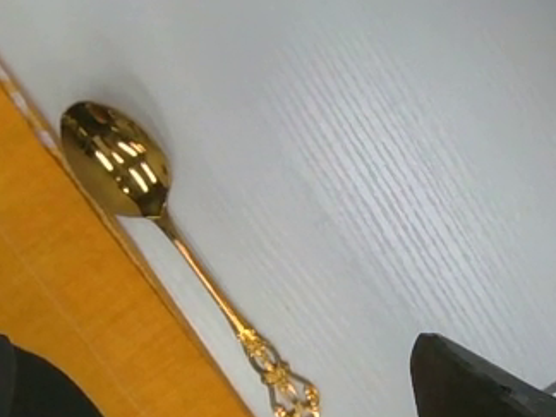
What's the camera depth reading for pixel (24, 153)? 0.334 m
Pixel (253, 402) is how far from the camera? 0.353 m
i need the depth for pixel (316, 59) 0.340 m
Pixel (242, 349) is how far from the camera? 0.351 m
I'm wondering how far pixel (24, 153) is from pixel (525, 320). 0.272 m
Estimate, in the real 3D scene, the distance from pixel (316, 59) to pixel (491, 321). 0.163 m
